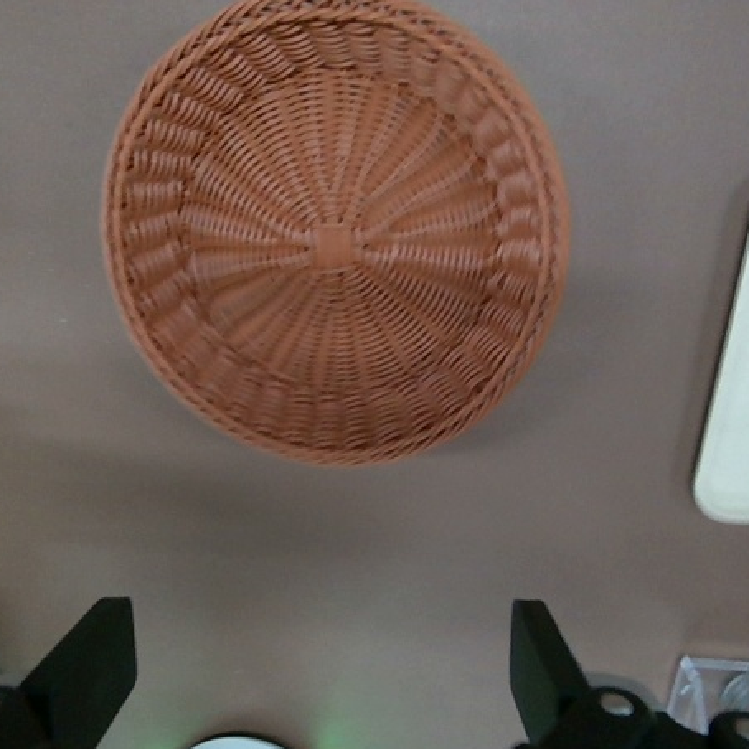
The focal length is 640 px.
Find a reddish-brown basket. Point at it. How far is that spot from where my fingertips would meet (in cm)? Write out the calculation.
Where the fingertips would meet: at (328, 608), depth ≈ 16.3 cm
Reddish-brown basket: at (335, 211), depth ≈ 42.6 cm
Forward = object depth - fingertip depth = 42.6 - 16.3 = 26.3 cm
Right of the fingertips ≈ -1.5 cm
Down from the fingertips ≈ -18.0 cm
Distance = √(forward² + right² + down²) = √(26.3² + (-1.5)² + (-18.0)²) = 31.9 cm
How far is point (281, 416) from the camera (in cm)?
46.4
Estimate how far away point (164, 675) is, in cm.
61.5
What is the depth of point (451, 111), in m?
0.398
